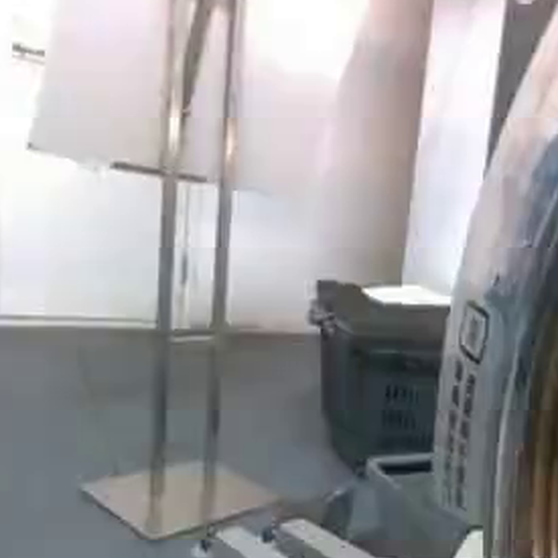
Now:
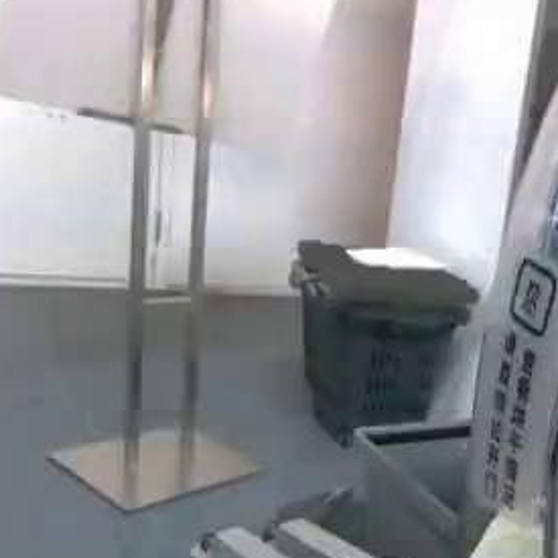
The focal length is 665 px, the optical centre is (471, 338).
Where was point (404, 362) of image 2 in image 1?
[418, 395]
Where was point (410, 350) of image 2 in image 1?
[424, 383]
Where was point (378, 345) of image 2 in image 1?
[393, 380]
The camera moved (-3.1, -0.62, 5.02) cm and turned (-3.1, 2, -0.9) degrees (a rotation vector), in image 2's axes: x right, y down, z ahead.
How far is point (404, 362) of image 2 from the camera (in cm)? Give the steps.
In image 1: (418, 395)
Lens distortion: small
Corrected for the turn = (418, 395) rotated by (3.1, -2, 0.9) degrees = (394, 358)
Disparity in x = 394 - 404 = -10 px
Pixels from centre = 394 - 471 = -77 px
Depth = (focal length * move right - pixels from centre * move ahead) / disparity = (665 * (-3.1) - (-77) * 5.02) / (-10) = (-2061.5 - (-386.54)) / (-10) = -1674.96 / (-10) = 167.5 cm
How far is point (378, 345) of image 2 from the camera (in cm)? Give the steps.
In image 1: (393, 380)
Lens distortion: small
Corrected for the turn = (393, 380) rotated by (3.1, -2, 0.9) degrees = (369, 343)
Disparity in x = 369 - 378 = -9 px, too small to triangulate
Depth ≈ 161.6 cm
